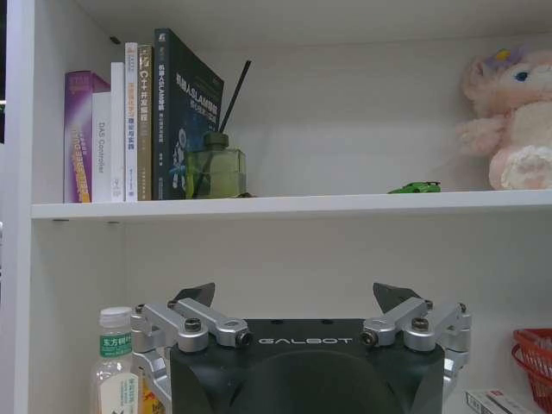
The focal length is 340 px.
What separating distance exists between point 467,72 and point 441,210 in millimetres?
343

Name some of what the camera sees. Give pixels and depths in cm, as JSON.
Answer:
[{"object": "pink plush", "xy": [509, 122], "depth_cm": 54.2}]

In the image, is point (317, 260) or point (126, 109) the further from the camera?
point (317, 260)

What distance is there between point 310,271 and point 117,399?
0.37m

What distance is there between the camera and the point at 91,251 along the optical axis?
560 mm

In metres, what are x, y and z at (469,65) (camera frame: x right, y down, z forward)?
(0.372, -0.283, 0.644)

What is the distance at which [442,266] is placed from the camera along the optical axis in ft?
2.07

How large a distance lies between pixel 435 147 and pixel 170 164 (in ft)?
1.59

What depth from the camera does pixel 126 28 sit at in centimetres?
60.5

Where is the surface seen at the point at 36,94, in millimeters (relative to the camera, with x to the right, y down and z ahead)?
(-317, -157, 448)

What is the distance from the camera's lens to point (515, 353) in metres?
0.59

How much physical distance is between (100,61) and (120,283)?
1.334 feet

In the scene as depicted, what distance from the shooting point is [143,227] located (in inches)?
26.22

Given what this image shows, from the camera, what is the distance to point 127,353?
1.464 feet

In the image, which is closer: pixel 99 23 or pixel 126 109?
pixel 126 109

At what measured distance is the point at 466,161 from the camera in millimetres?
635

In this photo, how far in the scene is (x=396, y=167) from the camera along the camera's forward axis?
2.116 feet
